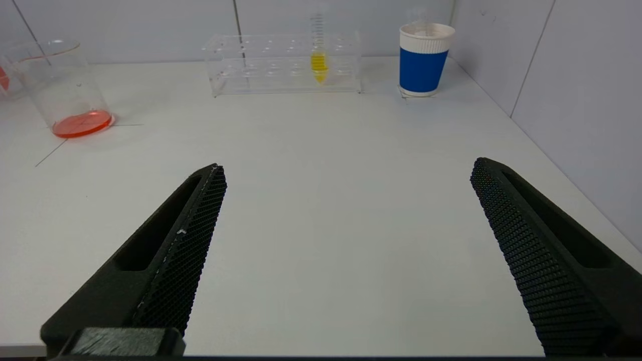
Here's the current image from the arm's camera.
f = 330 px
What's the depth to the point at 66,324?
2.5 in

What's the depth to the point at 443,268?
10.0 in

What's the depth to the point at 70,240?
11.3 in

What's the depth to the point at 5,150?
16.0 in

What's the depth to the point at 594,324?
2.6 in

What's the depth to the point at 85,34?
24.6 in

